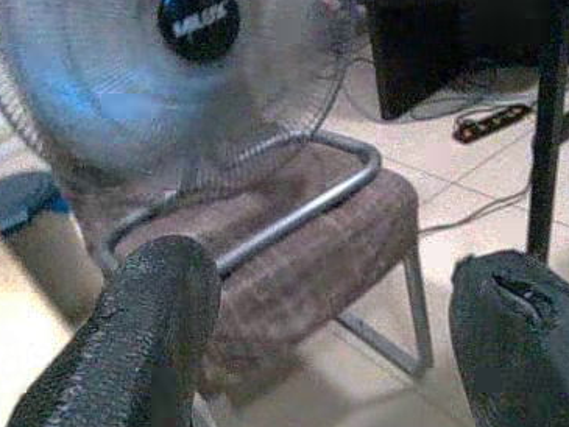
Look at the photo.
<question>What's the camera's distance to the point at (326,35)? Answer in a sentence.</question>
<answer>I'd say 80.9cm.</answer>
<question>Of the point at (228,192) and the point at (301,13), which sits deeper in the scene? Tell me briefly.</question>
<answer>The point at (228,192), I'd say.</answer>
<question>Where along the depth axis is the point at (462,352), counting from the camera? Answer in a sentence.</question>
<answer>That's 9.8cm.</answer>
